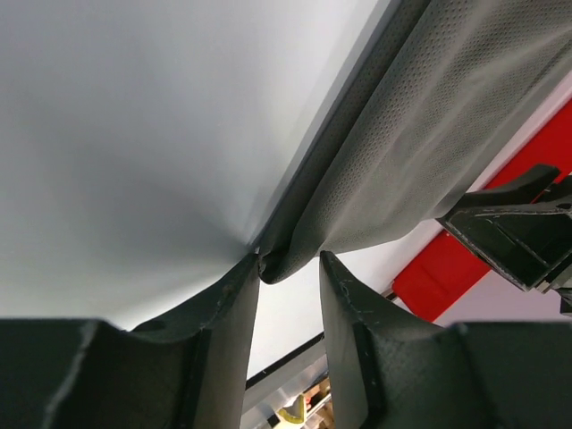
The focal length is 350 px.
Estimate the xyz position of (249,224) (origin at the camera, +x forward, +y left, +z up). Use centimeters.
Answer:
(13.0, 1.4, -0.4)

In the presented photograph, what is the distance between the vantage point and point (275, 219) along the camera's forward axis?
0.136 m

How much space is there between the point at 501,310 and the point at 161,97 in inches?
33.86

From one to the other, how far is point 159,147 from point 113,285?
4.9 cm

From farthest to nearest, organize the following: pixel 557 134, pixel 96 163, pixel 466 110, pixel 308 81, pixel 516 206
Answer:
pixel 557 134
pixel 516 206
pixel 466 110
pixel 308 81
pixel 96 163

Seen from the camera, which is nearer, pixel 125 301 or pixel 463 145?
pixel 125 301

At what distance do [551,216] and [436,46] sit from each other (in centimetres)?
23.3

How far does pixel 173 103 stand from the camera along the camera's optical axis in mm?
73

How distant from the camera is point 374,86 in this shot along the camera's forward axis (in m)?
0.109

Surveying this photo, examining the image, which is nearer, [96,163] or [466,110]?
[96,163]

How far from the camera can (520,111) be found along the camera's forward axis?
7.23 inches

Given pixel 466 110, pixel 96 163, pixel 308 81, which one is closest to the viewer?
pixel 96 163

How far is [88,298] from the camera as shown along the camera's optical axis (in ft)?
0.327

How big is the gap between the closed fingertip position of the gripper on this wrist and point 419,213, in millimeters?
98

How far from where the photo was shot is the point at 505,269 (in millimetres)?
274

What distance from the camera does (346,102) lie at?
4.37 inches

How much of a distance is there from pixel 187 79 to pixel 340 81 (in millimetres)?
51

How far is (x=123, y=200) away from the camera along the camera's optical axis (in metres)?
0.082

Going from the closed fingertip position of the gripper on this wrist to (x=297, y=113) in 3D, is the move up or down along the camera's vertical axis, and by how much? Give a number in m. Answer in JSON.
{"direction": "up", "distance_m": 0.047}

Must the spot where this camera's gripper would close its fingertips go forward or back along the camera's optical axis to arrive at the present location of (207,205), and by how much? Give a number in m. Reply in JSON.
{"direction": "back", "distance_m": 0.045}

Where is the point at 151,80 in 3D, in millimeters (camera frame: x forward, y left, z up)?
(67, 26, 25)

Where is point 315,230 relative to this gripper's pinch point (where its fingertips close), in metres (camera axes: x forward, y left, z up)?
(-0.010, -0.013, 0.011)

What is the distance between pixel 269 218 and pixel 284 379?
388 mm

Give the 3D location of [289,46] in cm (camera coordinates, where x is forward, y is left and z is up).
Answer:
(8.3, 0.0, 3.9)

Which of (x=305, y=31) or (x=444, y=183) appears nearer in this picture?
(x=305, y=31)

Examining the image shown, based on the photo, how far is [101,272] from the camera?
95mm

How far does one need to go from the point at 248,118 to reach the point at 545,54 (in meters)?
0.143
